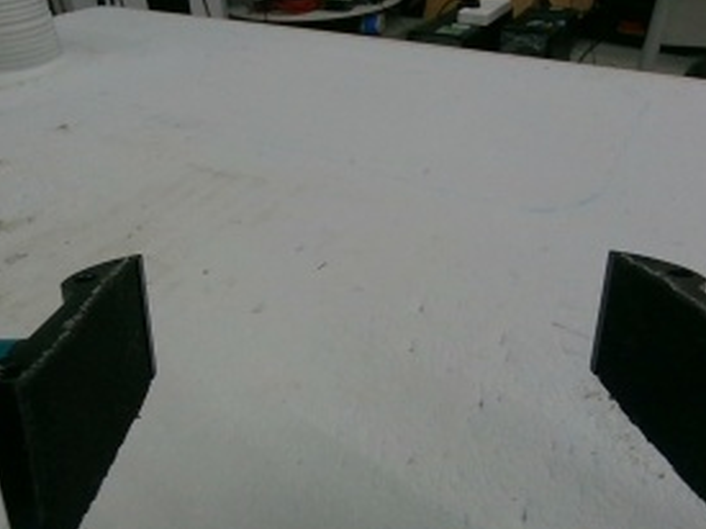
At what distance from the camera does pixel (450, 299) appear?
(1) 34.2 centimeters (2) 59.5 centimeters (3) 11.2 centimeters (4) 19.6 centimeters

4

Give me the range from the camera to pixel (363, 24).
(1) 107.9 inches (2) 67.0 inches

1

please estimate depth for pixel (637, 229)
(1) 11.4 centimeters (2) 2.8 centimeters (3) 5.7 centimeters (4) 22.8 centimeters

4

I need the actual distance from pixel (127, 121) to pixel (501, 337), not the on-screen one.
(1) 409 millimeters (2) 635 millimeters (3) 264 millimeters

3

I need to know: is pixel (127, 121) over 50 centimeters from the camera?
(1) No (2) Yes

1

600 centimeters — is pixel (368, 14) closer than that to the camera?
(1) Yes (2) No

1

